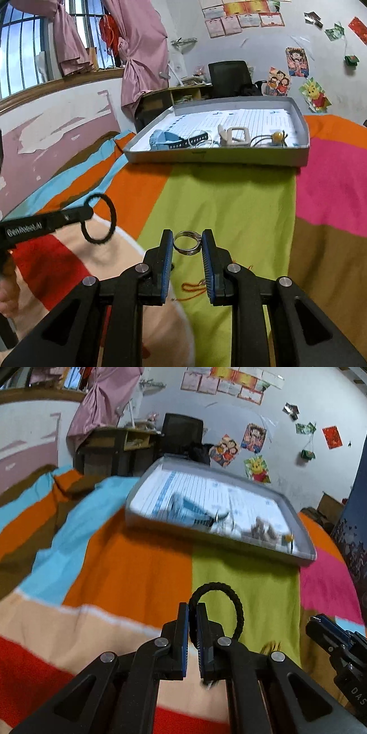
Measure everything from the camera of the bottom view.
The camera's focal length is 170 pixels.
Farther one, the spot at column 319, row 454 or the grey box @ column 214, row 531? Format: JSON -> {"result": "spot at column 319, row 454"}
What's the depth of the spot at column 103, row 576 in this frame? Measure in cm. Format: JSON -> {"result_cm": 21.2}
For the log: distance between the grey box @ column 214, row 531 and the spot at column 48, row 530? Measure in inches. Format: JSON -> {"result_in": 18.2}
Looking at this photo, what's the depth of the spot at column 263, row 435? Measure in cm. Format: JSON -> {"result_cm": 157.9}
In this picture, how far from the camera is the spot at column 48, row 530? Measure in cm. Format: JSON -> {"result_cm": 39.1}
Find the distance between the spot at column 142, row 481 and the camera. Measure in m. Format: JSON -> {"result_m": 0.314}
